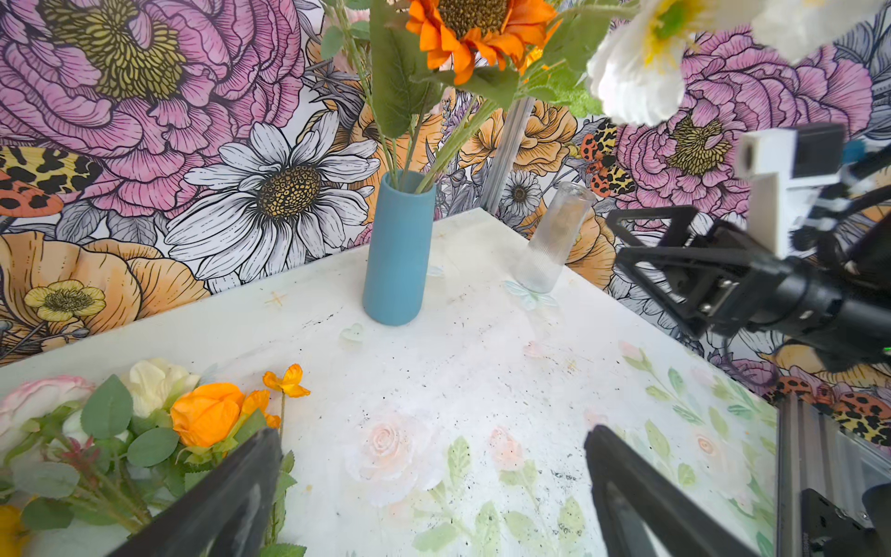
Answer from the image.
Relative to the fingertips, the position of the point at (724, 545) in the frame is lower.
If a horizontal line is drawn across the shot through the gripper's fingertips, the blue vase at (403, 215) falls above it.
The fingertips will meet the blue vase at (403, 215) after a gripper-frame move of 34 millimetres left, 33 millimetres down and 318 millimetres forward.
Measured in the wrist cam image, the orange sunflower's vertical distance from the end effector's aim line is 123 millimetres up.
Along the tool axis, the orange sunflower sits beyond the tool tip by 158 millimetres.
